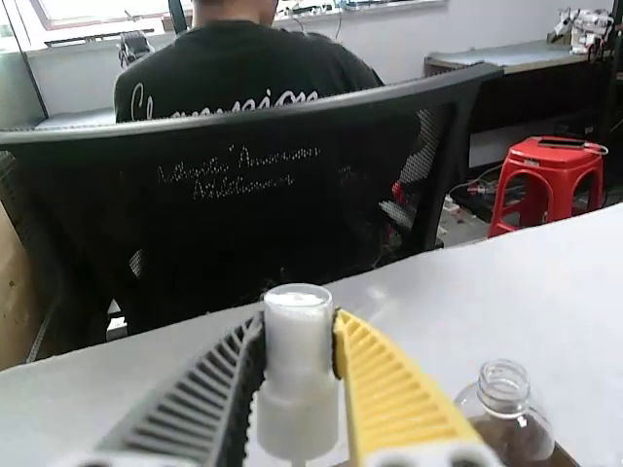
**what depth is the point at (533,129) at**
approximately 83.7 in

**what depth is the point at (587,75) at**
approximately 77.4 in

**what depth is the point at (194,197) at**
approximately 21.2 in

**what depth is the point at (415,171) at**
approximately 23.5 in

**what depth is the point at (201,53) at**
approximately 23.4 in

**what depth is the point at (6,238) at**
approximately 46.3 in

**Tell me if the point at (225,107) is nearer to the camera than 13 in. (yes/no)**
no

